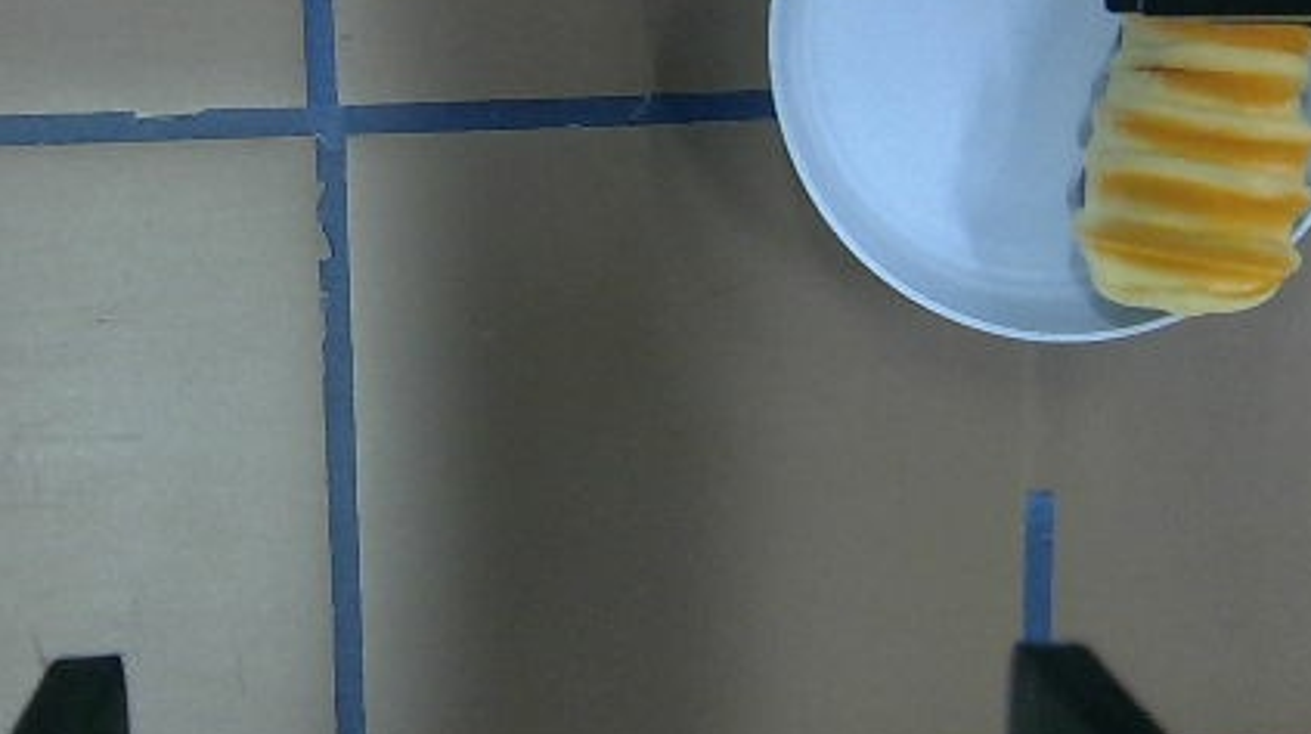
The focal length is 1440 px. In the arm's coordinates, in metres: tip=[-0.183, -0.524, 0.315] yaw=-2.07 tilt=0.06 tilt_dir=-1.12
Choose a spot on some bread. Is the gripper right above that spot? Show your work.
Bread: at (1194, 196)
Spot straight below the gripper: (461, 272)
Error right in the image ≈ 0.221 m
Error up in the image ≈ 0.026 m
Image right, in the arm's axes = (cos(yaw), sin(yaw)) = (cos(-2.07), sin(-2.07)) = (-0.479, -0.878)
Image up, in the arm's axes = (-sin(yaw), cos(yaw)) = (0.878, -0.479)
Move = error right × image right + error up × image up = 0.221 × (-0.479, -0.878) + 0.026 × (0.878, -0.479) = (-0.083, -0.206) m
Target = tip + move = (-0.183, -0.524) + (-0.083, -0.206) = (-0.266, -0.730) m
Length of the move = √((-0.083)² + (-0.206)²) = 0.222 m
Lined up (within 0.02 m)? 0.222 ≥ 0.02, so no
